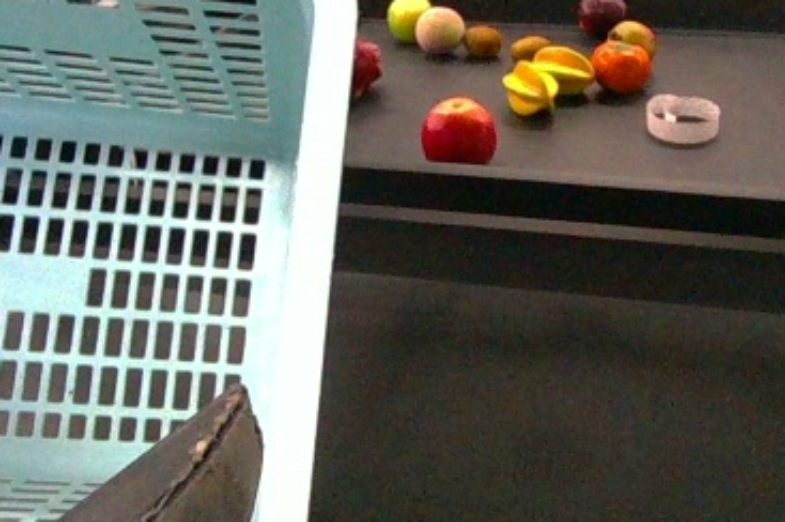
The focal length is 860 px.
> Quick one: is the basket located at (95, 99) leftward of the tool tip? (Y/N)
Y
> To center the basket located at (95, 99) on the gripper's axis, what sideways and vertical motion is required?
In the tool frame, pointing the fingers straight at the basket located at (95, 99) calls for a shift of 242 millimetres left and 107 millimetres down.
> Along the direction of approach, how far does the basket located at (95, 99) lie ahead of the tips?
Ignoring sideways offset, the basket located at (95, 99) is ahead of the fingertips along the tool axis by 356 millimetres.
